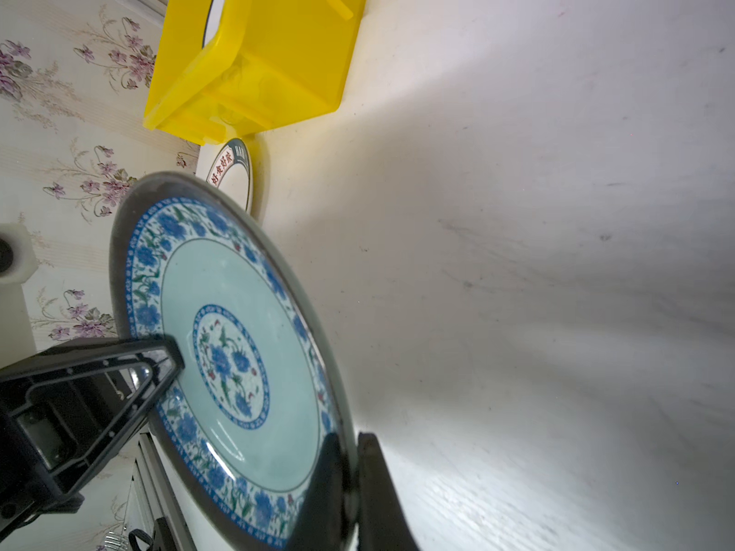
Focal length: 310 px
Camera distance of pixel (363,120)? Use inches.
8.8 in.
What depth does the camera see pixel (427,418) at? Use inches.
6.1 in.
I want to know how far pixel (38,144) is from the camera. Use inches.
17.5 in.
